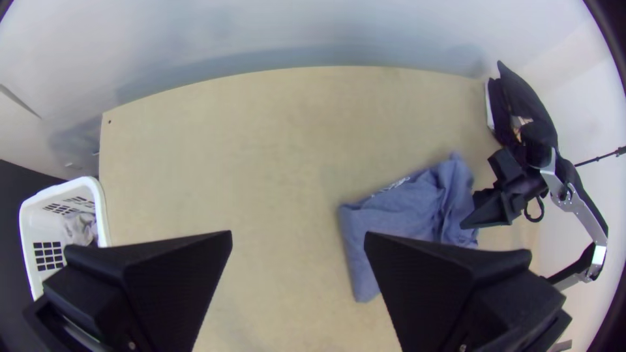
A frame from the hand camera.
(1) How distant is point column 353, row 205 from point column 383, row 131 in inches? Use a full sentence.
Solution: Going straight from point column 383, row 131 to point column 353, row 205 covers 6 inches.
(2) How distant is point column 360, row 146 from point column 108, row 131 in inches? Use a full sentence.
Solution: Going straight from point column 108, row 131 to point column 360, row 146 covers 18 inches.
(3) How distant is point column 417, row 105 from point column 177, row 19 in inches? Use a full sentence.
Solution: Going straight from point column 177, row 19 to point column 417, row 105 covers 20 inches.
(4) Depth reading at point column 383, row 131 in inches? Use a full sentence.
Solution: Point column 383, row 131 is at a depth of 15 inches.
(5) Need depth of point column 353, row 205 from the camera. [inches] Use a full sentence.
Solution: The image puts point column 353, row 205 at a depth of 13 inches.
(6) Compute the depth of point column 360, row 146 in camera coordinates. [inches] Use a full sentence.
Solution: The depth of point column 360, row 146 is 14 inches.
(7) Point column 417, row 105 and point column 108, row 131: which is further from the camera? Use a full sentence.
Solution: Of the two, point column 417, row 105 and point column 108, row 131, the farther is point column 417, row 105.
